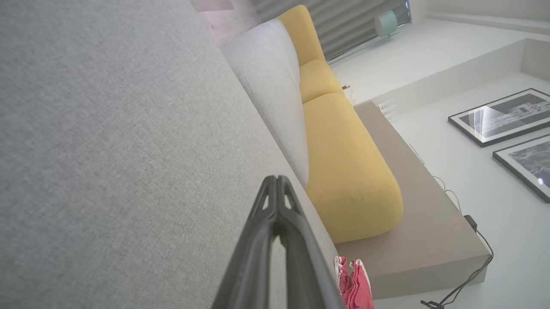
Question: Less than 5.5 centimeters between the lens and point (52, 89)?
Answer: no

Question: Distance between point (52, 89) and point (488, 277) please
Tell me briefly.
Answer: About 141.1 centimeters, straight-line.

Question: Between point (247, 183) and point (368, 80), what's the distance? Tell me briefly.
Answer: Roughly 238.4 centimeters in a straight line.

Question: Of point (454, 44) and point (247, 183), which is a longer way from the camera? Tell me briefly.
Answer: Point (454, 44), it's more distant.

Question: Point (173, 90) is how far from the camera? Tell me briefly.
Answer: About 22.7 centimeters from the camera.

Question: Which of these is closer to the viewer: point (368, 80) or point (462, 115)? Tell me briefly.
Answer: Closer: point (462, 115)

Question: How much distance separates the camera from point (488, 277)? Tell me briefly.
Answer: I'd say 85.9 centimeters.

